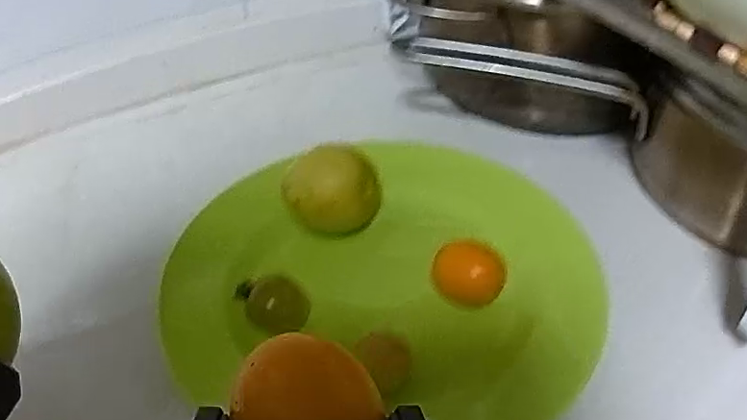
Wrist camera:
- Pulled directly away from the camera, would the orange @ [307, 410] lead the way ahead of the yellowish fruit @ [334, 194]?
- no
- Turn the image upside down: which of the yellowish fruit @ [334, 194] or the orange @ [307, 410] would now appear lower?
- the yellowish fruit
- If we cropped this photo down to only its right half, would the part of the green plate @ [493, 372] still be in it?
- yes
